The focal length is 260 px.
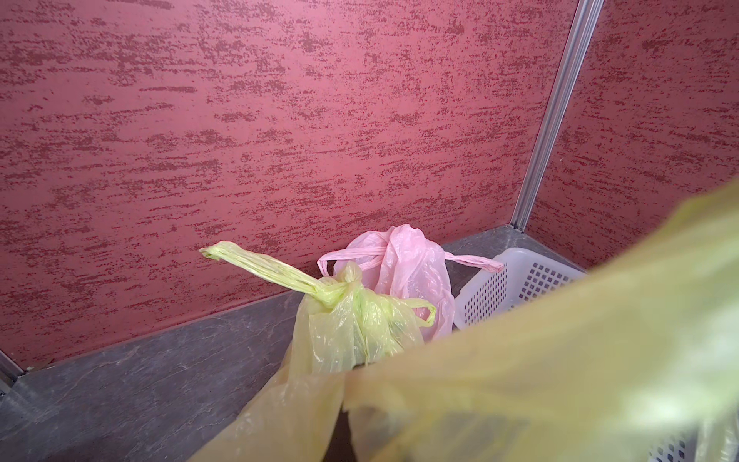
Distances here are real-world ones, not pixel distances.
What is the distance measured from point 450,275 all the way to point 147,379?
1.975 feet

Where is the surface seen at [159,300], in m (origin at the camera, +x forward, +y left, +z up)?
(0.489, 0.391, -0.125)

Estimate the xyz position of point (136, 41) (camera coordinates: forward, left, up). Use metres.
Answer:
(0.320, 0.284, 0.217)

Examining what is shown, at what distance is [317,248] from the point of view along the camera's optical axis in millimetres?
579

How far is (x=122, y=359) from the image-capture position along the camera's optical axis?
44.3cm

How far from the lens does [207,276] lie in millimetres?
503

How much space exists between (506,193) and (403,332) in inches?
24.66

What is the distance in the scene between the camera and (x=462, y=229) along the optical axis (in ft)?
2.484

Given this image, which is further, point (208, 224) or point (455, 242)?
point (455, 242)

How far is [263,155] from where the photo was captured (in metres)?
0.441

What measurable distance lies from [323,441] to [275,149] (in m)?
0.439

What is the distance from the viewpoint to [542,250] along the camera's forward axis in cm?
72.6

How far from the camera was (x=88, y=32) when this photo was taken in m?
0.301

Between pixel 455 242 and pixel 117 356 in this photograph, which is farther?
pixel 455 242

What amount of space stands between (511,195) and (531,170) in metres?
0.085

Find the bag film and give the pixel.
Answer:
(560, 360)

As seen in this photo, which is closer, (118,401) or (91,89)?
(91,89)

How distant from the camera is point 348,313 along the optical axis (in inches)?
10.89
